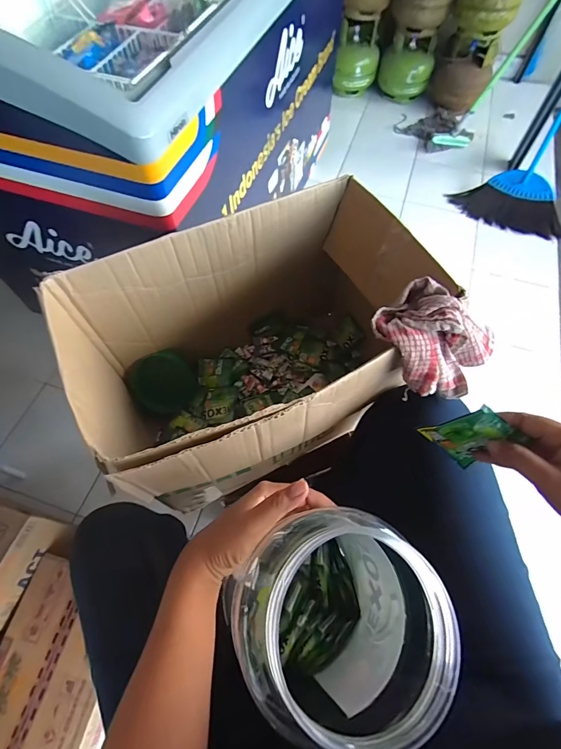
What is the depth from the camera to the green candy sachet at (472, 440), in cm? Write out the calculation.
Edge pixels: (417, 431), (526, 440)
Physical size across the line of sight ≈ 10.6 cm
Size in pixels = sqrt((526 - 417)^2 + (440 - 431)^2) = 109 px
Focal length ≈ 370 px
Distance = focal length * physical size / size in pixels = 370 * 10.6 / 109 = 36.0 cm
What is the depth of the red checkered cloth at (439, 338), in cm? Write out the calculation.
Edge pixels: (382, 307), (465, 395)
Physical size across the line of sight ≈ 14.6 cm
Size in pixels = sqrt((465 - 382)^2 + (395 - 307)^2) = 121 px
Distance = focal length * physical size / size in pixels = 370 * 14.6 / 121 = 44.6 cm
